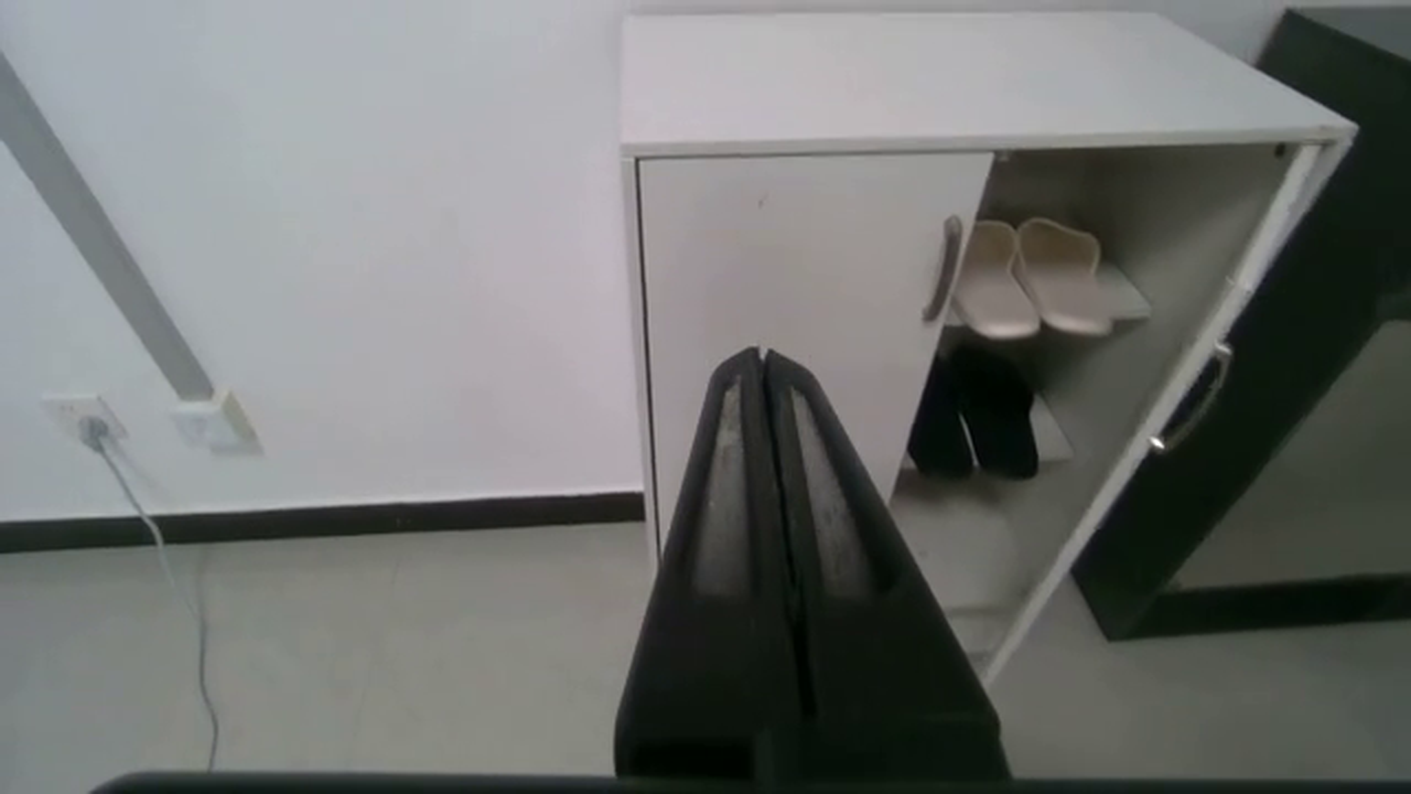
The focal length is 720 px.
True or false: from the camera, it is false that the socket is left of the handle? false
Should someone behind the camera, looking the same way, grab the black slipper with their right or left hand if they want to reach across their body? left
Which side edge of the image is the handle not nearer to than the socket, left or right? left
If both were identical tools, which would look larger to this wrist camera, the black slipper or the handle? the handle
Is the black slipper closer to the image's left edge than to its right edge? no
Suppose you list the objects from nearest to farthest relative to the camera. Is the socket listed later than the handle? yes
